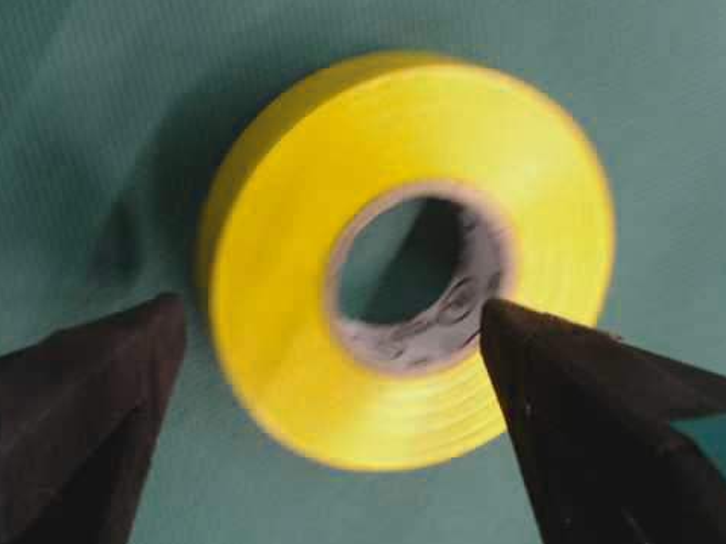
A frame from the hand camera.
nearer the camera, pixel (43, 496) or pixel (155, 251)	pixel (43, 496)
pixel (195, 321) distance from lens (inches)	7.1
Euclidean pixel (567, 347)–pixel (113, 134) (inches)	3.3
